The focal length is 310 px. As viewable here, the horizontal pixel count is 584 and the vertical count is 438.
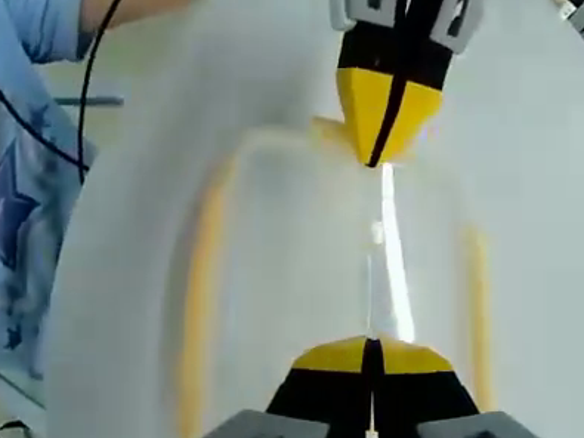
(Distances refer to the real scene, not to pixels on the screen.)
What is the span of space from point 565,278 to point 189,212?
1.172 feet

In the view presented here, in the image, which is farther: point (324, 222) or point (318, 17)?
point (318, 17)

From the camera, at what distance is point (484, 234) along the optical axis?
0.24 meters

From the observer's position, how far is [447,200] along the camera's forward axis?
9.61 inches

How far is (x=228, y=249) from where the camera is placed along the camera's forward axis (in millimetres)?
206

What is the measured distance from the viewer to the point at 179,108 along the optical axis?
244 millimetres

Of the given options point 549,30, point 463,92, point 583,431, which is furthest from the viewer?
point 549,30

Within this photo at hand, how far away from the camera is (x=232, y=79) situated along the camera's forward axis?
264mm

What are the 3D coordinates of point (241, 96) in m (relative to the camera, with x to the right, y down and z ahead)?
(-0.048, -0.104, 0.257)

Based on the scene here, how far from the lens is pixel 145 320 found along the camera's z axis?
7.07 inches

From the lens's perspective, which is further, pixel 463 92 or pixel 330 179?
pixel 463 92

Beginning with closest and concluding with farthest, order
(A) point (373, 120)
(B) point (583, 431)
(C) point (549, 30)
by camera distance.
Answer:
(A) point (373, 120), (B) point (583, 431), (C) point (549, 30)

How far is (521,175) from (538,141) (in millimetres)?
94

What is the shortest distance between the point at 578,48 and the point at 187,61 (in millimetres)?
1176

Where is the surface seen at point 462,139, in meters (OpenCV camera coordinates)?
(0.171, -0.082, 0.277)

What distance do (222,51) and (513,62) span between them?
1.537 feet

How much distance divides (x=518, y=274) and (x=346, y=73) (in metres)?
0.23

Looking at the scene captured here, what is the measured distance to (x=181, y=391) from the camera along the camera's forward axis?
0.542 feet

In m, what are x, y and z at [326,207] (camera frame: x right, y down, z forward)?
(0.025, -0.008, 0.226)

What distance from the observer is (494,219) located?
24.3cm

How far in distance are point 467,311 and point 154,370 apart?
229mm

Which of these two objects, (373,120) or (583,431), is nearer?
(373,120)

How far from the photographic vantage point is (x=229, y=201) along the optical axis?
21.9 cm
